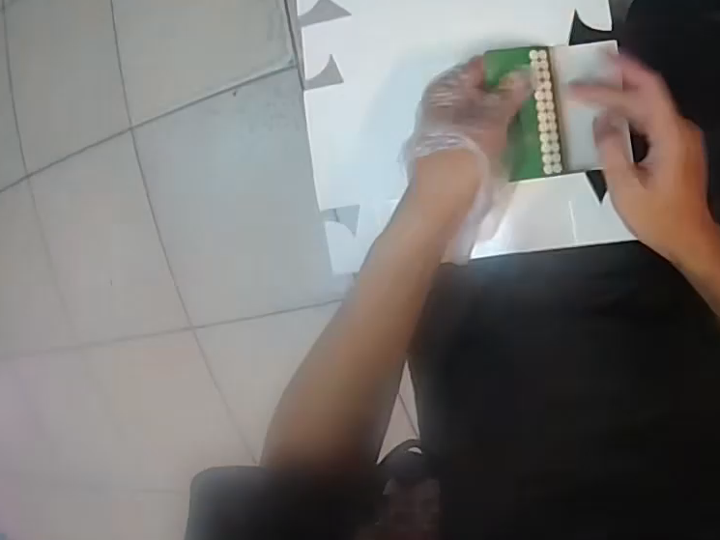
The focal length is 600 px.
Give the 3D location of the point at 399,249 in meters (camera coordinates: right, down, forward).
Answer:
(0.028, -0.014, 0.418)

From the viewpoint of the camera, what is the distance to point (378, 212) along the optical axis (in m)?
0.52

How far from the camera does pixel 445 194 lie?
41.2cm

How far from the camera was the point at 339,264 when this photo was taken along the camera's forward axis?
0.55 metres

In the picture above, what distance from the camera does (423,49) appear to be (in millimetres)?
480

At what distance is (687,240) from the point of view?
369 millimetres

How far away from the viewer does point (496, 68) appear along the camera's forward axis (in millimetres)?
437

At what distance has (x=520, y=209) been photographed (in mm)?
473

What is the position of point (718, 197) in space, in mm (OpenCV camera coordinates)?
(323, -62, 466)

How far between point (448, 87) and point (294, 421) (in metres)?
0.27

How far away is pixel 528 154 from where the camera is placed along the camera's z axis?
0.45 m

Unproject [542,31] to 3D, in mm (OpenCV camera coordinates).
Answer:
(142, -195, 440)

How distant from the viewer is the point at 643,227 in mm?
379
